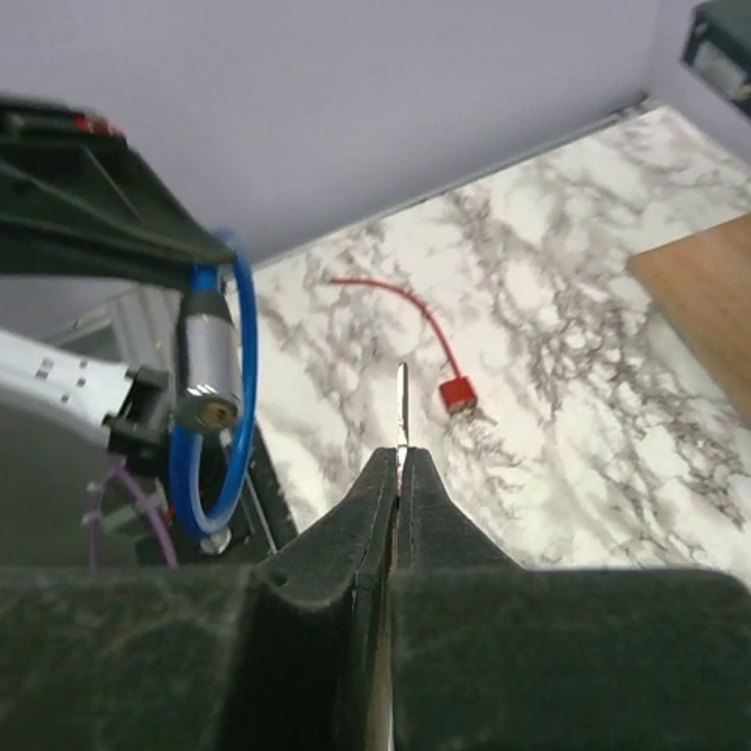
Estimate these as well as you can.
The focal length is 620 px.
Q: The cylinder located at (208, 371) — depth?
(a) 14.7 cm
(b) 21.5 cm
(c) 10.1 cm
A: b
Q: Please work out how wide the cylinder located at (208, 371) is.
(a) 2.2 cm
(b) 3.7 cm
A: a
